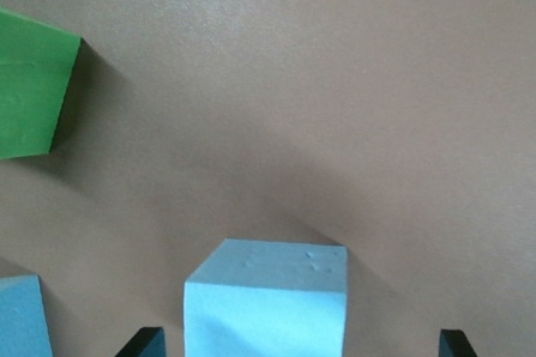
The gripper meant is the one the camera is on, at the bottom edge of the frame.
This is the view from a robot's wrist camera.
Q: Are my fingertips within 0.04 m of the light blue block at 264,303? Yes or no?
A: yes
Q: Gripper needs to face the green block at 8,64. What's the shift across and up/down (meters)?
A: left 0.117, up 0.106
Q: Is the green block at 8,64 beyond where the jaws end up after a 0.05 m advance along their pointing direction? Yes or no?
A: no
